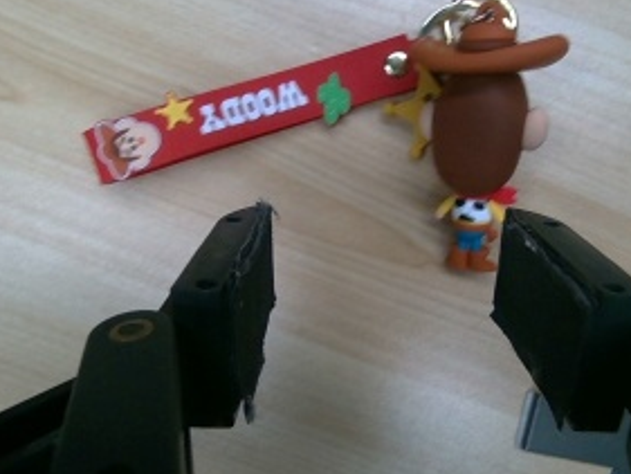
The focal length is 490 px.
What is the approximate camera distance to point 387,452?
0.165 metres

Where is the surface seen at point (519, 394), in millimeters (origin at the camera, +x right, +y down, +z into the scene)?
(69, 53, 162)

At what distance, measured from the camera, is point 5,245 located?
0.536ft

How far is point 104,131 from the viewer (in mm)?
142

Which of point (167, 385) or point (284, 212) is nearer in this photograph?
point (167, 385)

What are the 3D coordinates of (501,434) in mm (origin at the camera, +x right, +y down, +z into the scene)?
(64, 67, 164)

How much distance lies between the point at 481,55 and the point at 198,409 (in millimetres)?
100

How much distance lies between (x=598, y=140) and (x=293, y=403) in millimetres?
133

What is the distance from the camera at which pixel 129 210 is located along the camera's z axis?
161 mm

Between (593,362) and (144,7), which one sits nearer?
(593,362)

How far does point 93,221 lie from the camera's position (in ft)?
0.529

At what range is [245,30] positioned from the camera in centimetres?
15.4

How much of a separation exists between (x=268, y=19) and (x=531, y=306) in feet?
0.388

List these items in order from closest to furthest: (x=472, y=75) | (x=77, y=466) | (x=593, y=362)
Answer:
(x=77, y=466) → (x=593, y=362) → (x=472, y=75)

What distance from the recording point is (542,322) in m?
0.083

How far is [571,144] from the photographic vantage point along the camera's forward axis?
15.3 centimetres

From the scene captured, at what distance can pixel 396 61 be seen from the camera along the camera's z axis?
14.7 cm

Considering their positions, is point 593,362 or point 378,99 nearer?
point 593,362

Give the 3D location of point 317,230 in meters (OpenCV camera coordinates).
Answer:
(0.001, -0.002, 0.159)

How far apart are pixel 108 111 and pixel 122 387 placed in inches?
4.80

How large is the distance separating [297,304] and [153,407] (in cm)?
10.6

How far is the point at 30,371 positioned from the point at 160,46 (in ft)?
0.376

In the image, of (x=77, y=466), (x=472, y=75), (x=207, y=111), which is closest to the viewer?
(x=77, y=466)
